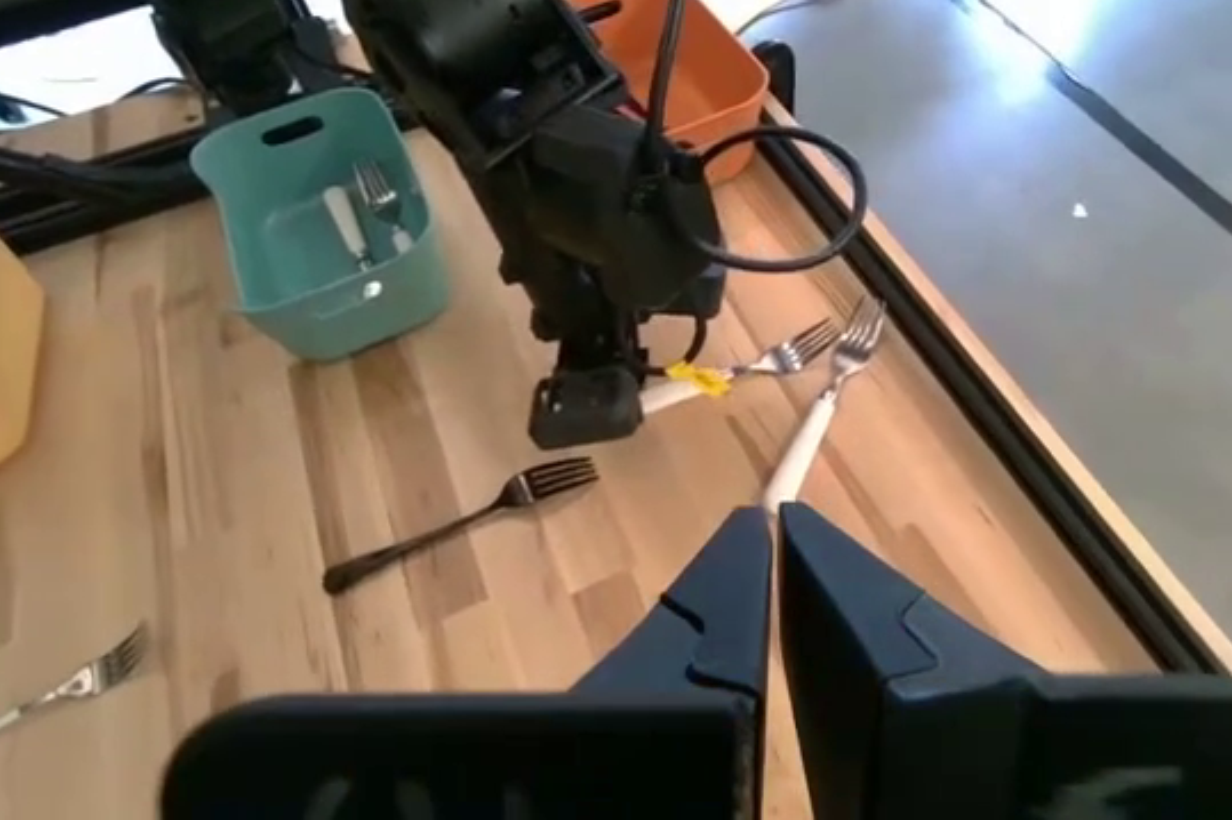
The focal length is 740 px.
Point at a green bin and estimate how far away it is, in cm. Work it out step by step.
Location: (328, 304)
Edge pixels: (229, 256), (421, 195)
Size in pixels = √((421 − 229)² + (256 − 195)²) = 201 px
True size ≈ 14.3 cm
Depth = focal length × true size / size in pixels = 740 × 14.3 / 201 = 52.6 cm
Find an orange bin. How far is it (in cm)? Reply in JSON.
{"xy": [718, 76], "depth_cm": 61.7}
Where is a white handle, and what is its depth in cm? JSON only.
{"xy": [789, 476], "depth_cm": 46.4}
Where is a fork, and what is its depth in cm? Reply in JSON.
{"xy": [561, 476], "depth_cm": 47.3}
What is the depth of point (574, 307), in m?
0.397
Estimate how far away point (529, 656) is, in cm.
41.8
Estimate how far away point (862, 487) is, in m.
0.462
